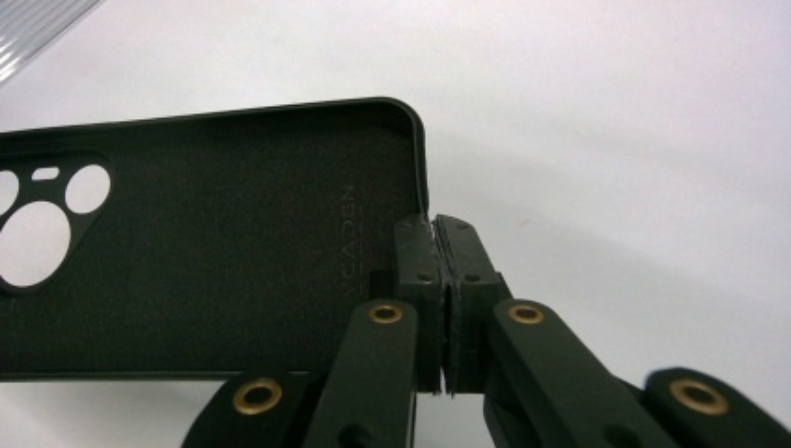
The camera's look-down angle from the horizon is 63°.
